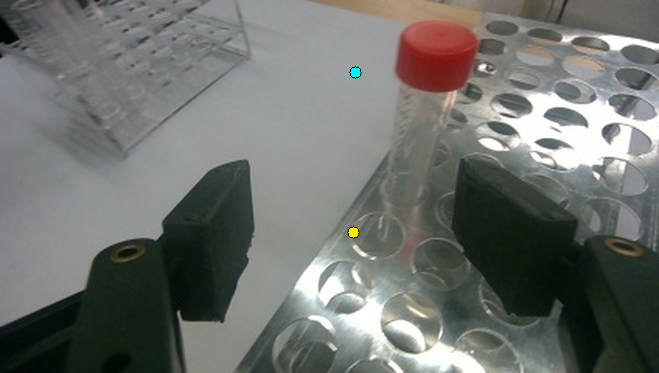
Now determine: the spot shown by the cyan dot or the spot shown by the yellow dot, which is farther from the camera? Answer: The spot shown by the cyan dot is further away.
